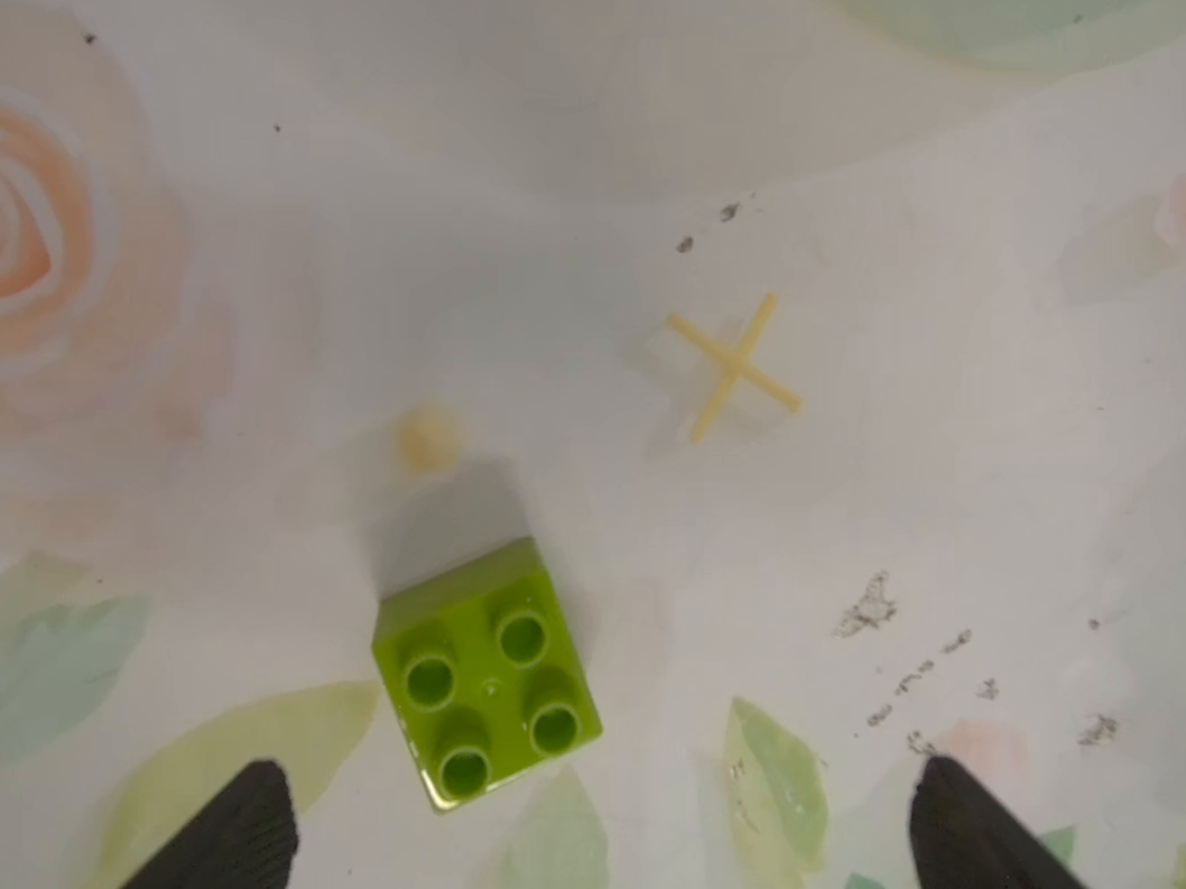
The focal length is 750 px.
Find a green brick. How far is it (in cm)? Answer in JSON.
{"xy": [471, 646], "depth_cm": 12.9}
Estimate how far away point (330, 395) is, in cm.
14.0
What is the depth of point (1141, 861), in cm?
18.8
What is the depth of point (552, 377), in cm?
14.9
